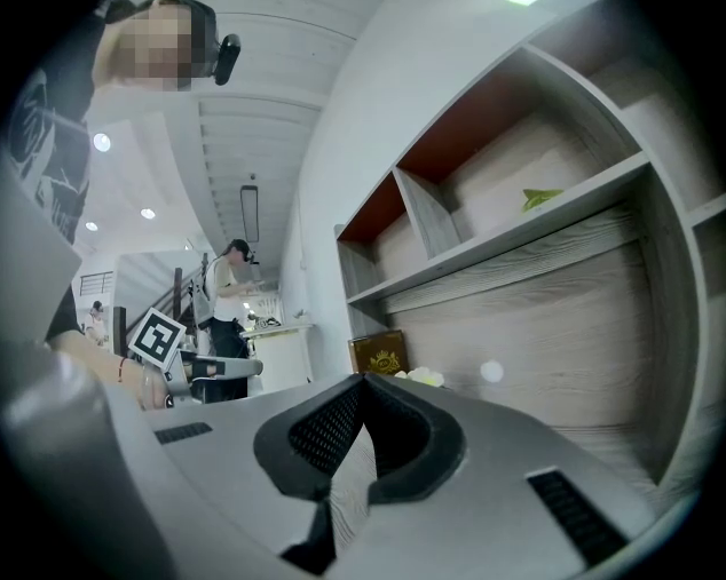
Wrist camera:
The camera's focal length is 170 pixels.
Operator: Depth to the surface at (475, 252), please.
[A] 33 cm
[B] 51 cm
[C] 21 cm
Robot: C
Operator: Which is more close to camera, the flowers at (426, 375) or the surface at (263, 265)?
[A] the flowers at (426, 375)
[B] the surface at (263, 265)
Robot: A
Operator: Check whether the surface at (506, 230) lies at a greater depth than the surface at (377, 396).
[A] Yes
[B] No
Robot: A
